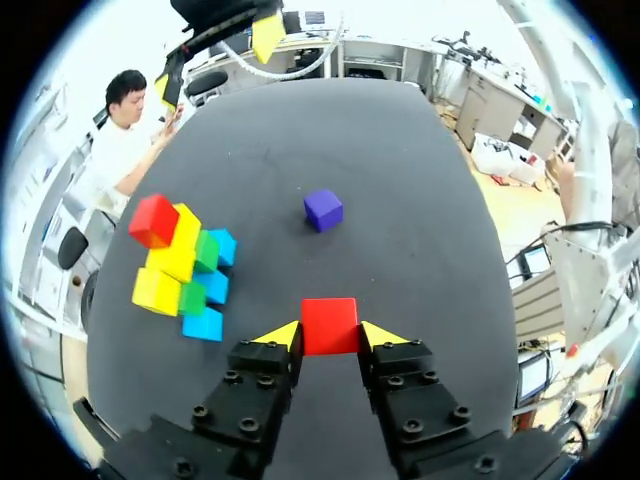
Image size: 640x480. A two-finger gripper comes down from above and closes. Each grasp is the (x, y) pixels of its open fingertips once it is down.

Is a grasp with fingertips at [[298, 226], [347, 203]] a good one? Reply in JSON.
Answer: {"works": true}

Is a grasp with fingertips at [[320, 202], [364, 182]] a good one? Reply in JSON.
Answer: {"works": false, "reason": "finger_hits_object"}

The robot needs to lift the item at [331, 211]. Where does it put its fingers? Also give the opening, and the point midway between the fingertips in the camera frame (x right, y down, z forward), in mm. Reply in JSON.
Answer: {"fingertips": [[292, 227], [355, 205]], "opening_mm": 78, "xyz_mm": [-6, -33, 238]}

